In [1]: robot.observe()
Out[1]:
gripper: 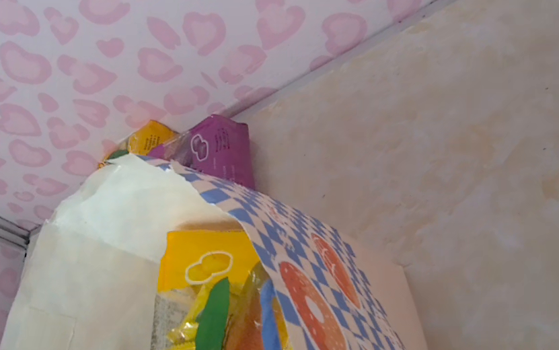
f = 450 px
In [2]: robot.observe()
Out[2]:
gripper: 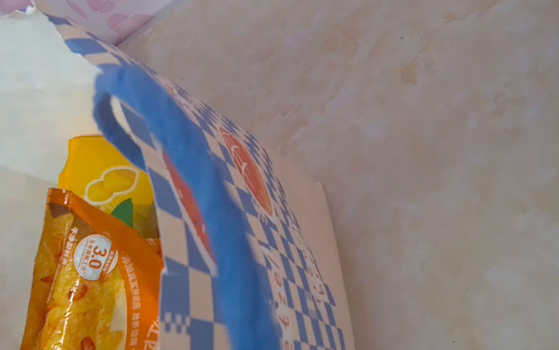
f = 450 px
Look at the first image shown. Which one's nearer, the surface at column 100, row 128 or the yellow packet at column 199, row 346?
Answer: yellow packet at column 199, row 346
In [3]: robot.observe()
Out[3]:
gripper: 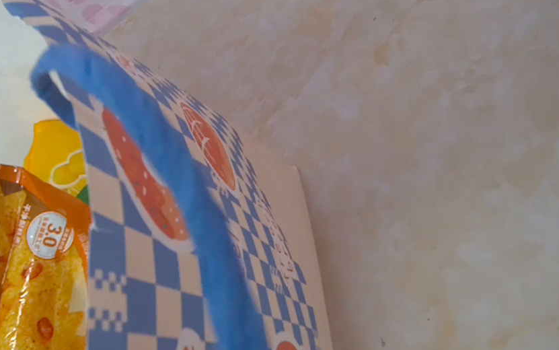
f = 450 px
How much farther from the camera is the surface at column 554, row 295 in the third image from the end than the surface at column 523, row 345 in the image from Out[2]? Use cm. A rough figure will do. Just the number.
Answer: 7
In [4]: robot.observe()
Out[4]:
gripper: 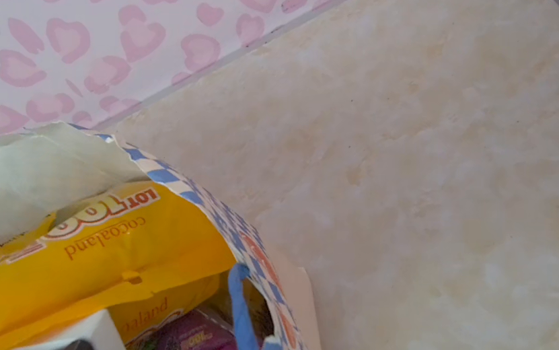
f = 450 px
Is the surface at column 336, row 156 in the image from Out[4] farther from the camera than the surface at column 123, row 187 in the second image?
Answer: yes
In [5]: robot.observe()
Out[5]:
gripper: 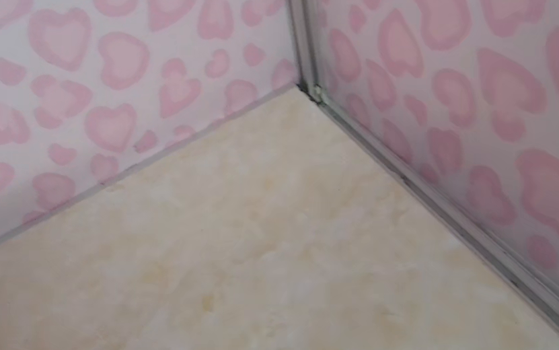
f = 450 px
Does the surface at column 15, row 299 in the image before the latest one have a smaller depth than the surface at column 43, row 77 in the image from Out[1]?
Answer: yes
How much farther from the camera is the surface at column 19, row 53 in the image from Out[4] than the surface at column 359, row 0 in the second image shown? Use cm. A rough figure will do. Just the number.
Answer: 14
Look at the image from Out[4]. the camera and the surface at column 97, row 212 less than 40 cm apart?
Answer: yes
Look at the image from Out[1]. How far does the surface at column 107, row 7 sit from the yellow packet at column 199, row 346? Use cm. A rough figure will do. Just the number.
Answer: 45
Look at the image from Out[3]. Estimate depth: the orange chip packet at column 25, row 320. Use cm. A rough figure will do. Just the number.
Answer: 17
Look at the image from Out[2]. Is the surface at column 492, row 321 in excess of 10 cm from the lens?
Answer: yes
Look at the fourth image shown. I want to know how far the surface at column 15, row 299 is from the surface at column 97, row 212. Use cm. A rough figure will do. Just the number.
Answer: 6
